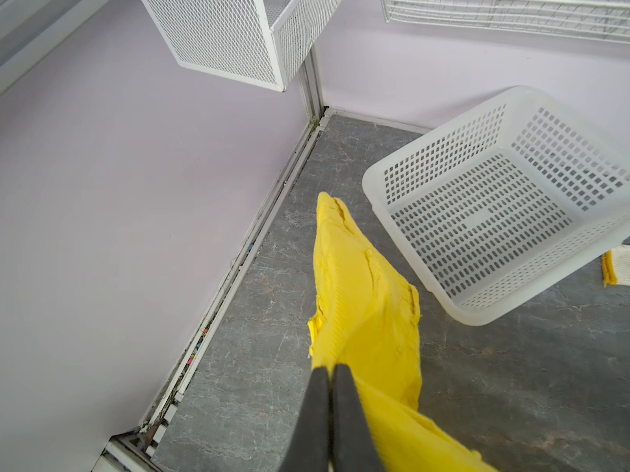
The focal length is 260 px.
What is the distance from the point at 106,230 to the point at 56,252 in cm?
5.0

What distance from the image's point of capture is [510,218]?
0.46m

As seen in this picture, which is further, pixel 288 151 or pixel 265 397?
pixel 288 151

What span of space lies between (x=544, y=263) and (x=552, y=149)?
0.20m

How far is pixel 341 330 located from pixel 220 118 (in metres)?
0.43

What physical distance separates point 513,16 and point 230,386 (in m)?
0.67

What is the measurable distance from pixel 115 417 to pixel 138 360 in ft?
0.29

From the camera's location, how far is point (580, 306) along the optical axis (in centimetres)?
38.9

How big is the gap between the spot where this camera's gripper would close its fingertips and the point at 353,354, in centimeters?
1.7

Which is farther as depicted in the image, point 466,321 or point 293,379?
point 293,379

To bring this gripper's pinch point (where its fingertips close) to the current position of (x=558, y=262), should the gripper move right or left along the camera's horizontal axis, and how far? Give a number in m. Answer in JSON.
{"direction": "right", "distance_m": 0.326}

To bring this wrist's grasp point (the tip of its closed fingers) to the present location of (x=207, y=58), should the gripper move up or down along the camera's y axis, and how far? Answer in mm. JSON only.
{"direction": "up", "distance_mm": 230}

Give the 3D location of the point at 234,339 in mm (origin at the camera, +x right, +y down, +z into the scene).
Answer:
(-139, 167, 464)

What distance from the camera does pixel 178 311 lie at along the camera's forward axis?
479 mm

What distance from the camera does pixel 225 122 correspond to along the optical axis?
447 millimetres

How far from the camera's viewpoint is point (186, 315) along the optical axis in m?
0.50

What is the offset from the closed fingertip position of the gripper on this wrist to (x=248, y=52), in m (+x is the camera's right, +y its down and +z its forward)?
(-0.068, -0.218, 0.163)

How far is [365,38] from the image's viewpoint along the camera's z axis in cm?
49.1

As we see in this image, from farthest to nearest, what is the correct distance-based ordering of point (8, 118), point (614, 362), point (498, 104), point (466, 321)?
point (498, 104), point (614, 362), point (466, 321), point (8, 118)

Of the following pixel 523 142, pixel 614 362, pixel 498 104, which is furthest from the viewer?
pixel 523 142

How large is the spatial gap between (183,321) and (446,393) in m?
0.45

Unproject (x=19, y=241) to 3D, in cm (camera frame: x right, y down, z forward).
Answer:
(-29.0, 0.5, 26.8)

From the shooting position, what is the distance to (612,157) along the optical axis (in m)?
0.36

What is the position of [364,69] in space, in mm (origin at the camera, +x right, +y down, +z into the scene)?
(103, -323, 541)

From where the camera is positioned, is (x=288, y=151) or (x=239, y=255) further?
(x=288, y=151)

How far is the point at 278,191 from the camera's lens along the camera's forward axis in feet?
1.98

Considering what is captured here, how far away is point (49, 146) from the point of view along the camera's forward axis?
10.46 inches
